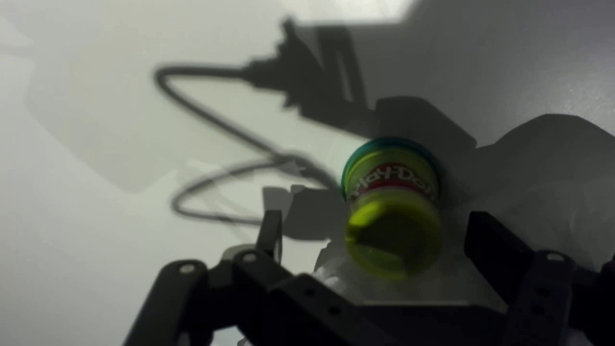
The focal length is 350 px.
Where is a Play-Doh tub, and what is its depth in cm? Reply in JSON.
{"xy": [393, 209], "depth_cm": 13.5}
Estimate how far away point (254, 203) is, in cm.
21.3
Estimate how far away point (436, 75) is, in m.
0.16
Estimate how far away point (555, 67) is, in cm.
15.3
